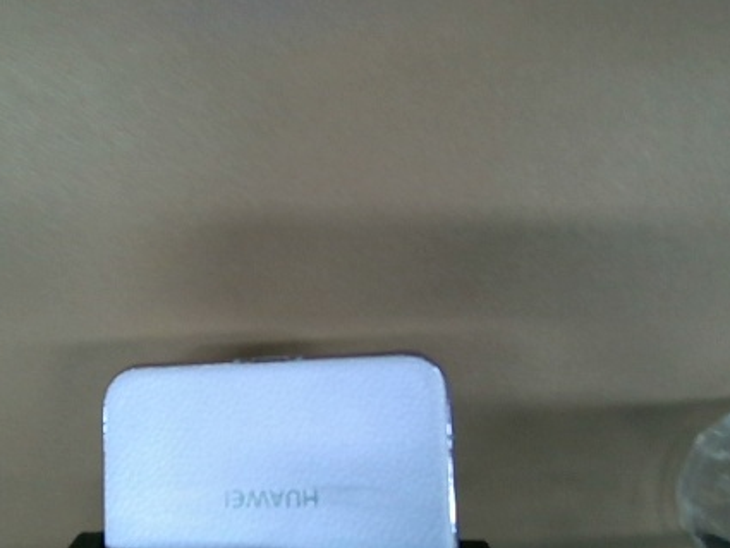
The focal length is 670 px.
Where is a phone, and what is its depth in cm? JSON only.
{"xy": [282, 543], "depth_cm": 13.8}
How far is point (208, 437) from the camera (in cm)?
14.2
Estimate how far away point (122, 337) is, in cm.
18.9
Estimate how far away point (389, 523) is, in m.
0.137
